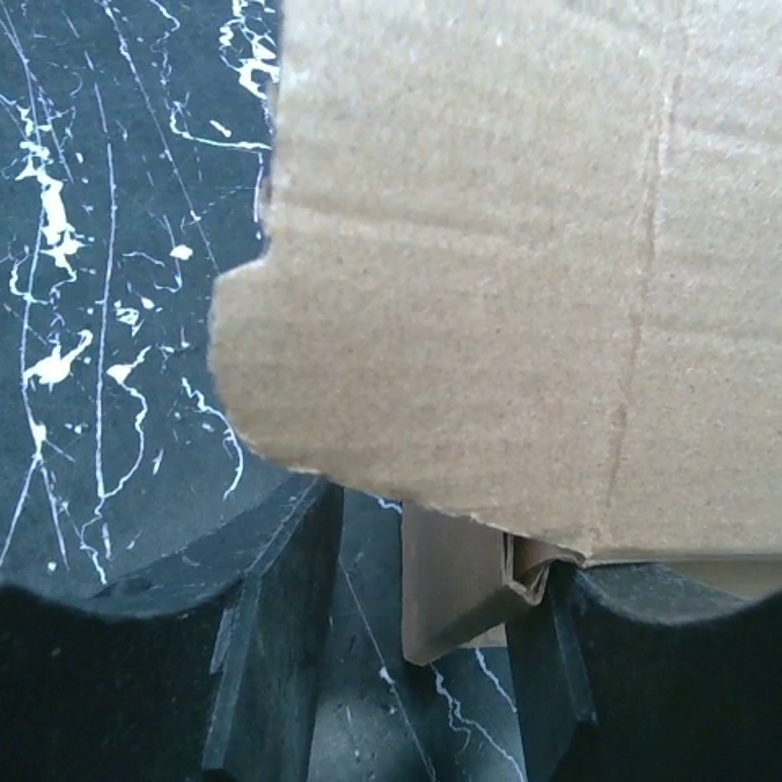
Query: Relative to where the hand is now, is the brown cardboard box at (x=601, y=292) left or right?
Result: Right.
